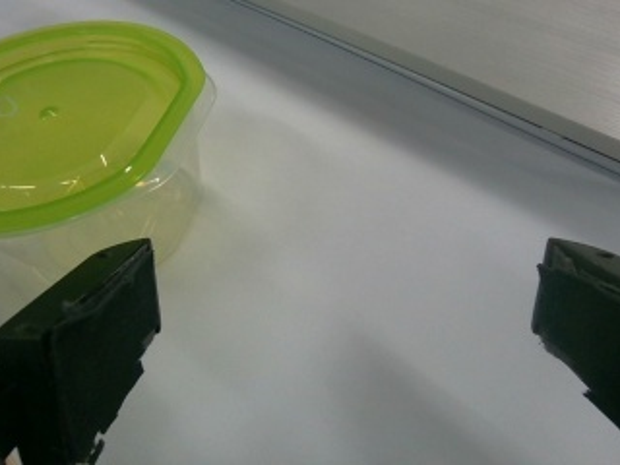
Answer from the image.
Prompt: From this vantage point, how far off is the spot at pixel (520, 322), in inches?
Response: 6.0

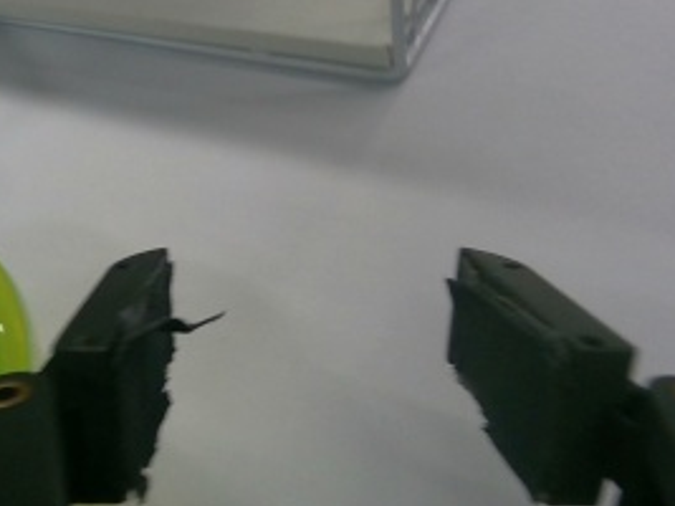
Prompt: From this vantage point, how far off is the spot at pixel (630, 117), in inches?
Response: 7.3

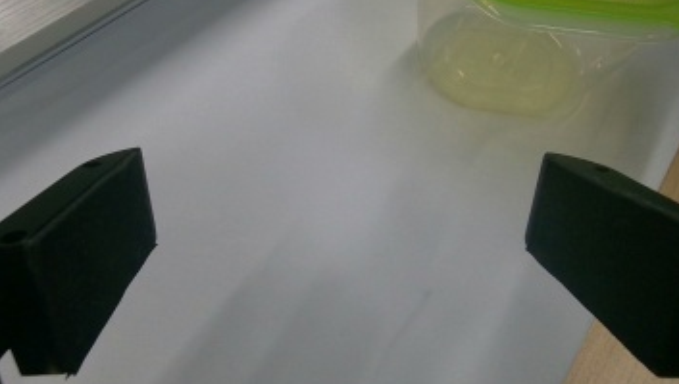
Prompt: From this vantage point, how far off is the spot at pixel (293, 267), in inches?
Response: 5.6

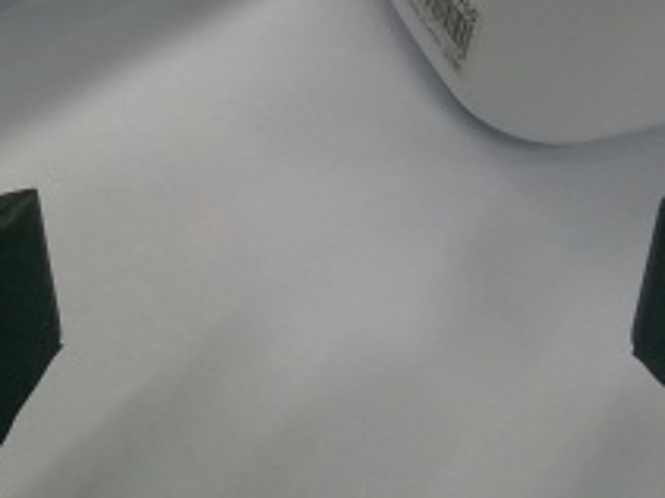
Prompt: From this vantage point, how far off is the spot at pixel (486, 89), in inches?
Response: 5.8

